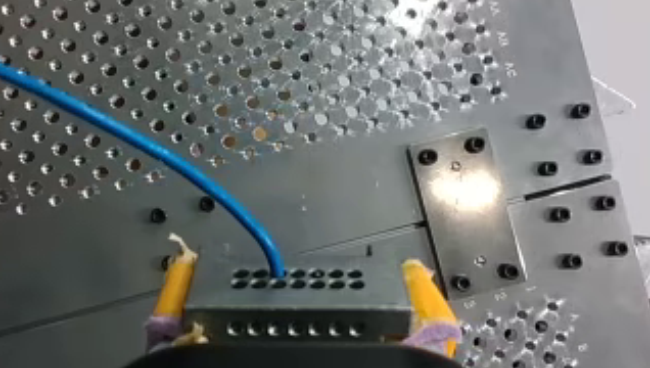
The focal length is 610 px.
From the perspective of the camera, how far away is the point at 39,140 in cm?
36.9

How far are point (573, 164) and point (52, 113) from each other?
325 mm

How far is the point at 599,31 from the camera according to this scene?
16.32 inches

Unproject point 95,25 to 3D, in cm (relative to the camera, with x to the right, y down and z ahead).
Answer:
(-14.0, -9.7, 37.0)

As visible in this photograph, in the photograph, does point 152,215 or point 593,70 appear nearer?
point 152,215

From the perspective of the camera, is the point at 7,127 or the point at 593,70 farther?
the point at 593,70

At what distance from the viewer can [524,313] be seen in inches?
15.40

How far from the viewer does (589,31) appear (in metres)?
0.413

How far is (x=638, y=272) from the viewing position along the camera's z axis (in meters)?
0.399

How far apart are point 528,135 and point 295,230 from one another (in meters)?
0.158

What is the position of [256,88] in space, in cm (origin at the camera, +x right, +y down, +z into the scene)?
(-4.2, -5.9, 37.9)

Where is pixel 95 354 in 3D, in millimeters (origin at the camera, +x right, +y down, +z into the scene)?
(-138, 103, 364)

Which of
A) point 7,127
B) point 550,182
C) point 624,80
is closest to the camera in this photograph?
point 7,127

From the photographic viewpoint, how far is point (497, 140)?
39.3 centimetres

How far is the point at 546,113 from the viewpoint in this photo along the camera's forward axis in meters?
0.397

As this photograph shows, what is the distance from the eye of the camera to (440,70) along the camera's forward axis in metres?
0.391

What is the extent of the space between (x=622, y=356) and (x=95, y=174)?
0.346 metres

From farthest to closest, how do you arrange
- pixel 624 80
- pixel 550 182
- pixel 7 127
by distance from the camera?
1. pixel 624 80
2. pixel 550 182
3. pixel 7 127

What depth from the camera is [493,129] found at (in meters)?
0.393

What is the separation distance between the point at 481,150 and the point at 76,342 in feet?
0.890

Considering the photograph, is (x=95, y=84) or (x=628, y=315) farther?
(x=628, y=315)

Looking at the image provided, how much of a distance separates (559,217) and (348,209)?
0.427 feet

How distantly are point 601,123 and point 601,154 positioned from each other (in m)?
0.020
